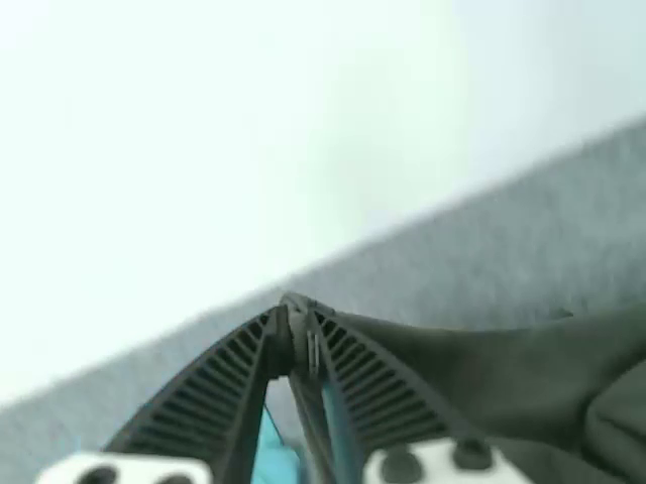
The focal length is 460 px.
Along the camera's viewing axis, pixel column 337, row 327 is 0.119m out.
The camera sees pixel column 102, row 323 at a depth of 0.446m.
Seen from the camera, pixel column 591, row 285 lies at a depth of 0.382m.
